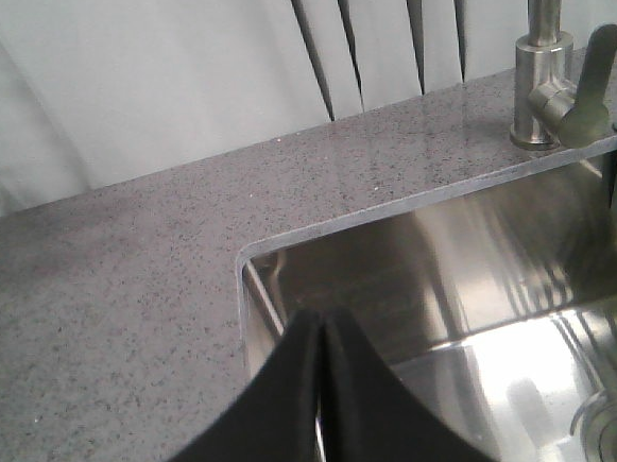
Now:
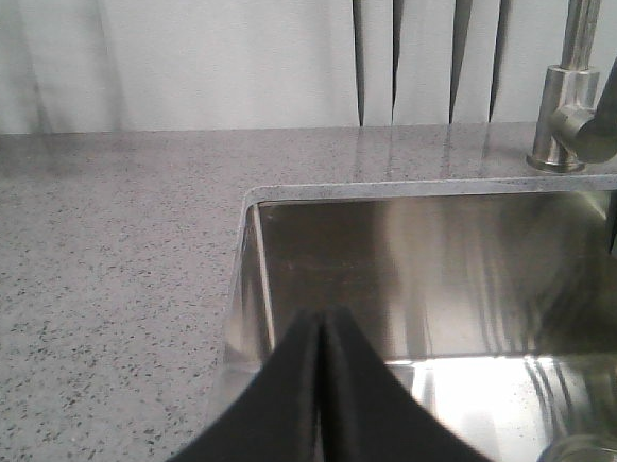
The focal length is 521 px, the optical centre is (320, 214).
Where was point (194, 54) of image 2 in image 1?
[140, 97]
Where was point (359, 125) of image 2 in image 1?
[330, 121]
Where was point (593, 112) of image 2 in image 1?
[573, 96]
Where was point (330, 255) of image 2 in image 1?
[335, 286]
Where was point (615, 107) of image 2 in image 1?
[596, 89]
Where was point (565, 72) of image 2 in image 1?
[535, 52]
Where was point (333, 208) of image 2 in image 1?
[327, 245]
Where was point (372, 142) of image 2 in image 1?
[348, 147]
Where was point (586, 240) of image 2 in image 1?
[585, 206]
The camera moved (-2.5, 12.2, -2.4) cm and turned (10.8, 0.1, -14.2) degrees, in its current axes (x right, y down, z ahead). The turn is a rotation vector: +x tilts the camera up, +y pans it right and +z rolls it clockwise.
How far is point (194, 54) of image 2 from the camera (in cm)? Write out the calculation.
Same point in image 1: (140, 97)
Lens distortion: small
Corrected for the turn = (140, 97) rotated by (-10.8, -0.1, 14.2) degrees = (166, 157)
Parallax in y = 157 - 54 = 103 px
Pixels from centre = 157 - 214 = -57 px
Depth = (focal length * move down - pixels from centre * move ahead) / parallax = (521 * 12.2 - (-57) * (-2.4)) / 103 = (6356.2 - 136.8) / 103 = 6219.4 / 103 = 60.4 cm
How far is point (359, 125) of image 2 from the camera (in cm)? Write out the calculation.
Same point in image 1: (330, 121)
Lens distortion: small
Corrected for the turn = (330, 121) rotated by (-10.8, -0.1, 14.2) degrees = (339, 224)
Parallax in y = 224 - 125 = 99 px
Pixels from centre = 224 - 214 = 10 px
Depth = (focal length * move down - pixels from centre * move ahead) / parallax = (521 * 12.2 - 10 * (-2.4)) / 99 = (6356.2 - (-24)) / 99 = 6380.2 / 99 = 64.4 cm
